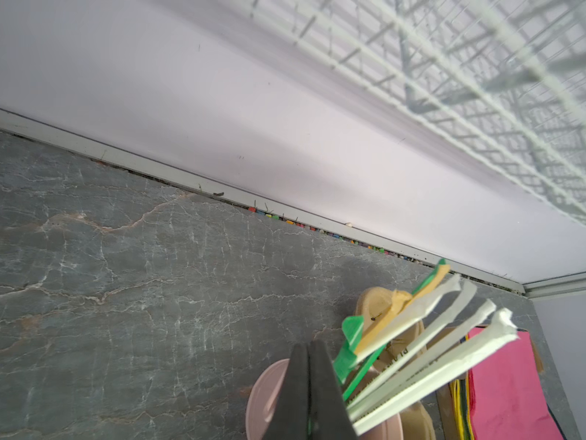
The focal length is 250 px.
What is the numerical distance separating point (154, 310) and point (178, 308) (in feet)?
0.070

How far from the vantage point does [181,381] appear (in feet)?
0.787

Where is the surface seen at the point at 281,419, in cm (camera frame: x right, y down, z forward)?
(-0.3, 4.5, 6.1)

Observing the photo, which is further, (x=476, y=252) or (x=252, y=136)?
(x=476, y=252)

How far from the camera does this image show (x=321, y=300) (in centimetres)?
33.3

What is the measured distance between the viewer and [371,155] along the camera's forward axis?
0.978 feet

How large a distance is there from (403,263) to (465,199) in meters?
0.139

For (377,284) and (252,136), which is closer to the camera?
(252,136)

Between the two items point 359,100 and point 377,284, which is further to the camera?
point 377,284

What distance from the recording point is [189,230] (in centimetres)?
29.7

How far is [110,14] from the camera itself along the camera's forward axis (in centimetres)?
19.6

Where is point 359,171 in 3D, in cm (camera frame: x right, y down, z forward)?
(9.0, -6.0, 32.4)

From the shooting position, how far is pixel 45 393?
204 millimetres

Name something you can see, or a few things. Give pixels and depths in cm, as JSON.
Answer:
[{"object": "straws", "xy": [423, 343], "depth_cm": 17.3}]

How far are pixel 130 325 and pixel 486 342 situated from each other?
0.953 feet

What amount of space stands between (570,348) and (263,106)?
32.68 inches

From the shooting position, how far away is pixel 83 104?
0.874 ft

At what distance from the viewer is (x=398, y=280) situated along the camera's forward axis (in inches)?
16.08
